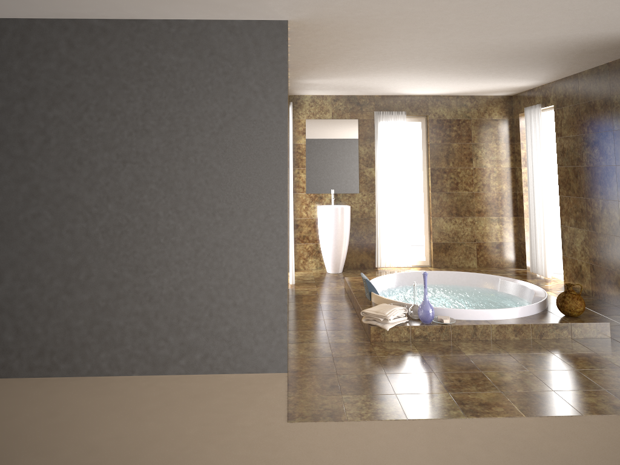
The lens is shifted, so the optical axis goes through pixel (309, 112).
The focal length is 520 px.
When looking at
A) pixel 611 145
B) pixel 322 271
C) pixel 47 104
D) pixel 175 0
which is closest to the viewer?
pixel 175 0

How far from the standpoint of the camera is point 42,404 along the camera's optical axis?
10.3 ft

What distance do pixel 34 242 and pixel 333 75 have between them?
3.58 m

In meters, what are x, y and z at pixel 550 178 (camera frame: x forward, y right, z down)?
(7.36, 3.38, 0.93)

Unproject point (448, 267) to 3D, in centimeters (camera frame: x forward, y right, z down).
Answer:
(750, 198, 222)

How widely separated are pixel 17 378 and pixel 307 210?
4.44 metres

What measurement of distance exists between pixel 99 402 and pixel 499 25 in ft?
12.4

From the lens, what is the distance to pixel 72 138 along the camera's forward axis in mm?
3734

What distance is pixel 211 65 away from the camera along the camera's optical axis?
383cm

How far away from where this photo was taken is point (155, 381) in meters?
3.48

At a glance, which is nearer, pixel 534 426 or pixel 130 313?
pixel 534 426

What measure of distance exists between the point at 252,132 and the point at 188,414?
179 cm

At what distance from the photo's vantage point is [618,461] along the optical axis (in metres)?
2.50

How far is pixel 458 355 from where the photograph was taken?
3.95m

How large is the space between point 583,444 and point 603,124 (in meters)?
3.70

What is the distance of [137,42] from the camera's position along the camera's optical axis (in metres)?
3.83

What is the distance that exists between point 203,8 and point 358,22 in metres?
1.16

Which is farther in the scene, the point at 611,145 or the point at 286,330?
the point at 611,145

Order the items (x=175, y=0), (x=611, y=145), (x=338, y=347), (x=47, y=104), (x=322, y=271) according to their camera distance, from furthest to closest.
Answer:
1. (x=322, y=271)
2. (x=611, y=145)
3. (x=338, y=347)
4. (x=47, y=104)
5. (x=175, y=0)

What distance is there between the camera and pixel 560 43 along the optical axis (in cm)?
463

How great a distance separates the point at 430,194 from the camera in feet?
25.1

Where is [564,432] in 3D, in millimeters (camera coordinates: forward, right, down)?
(2773, 1349, 1698)

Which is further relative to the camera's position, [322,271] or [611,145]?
[322,271]
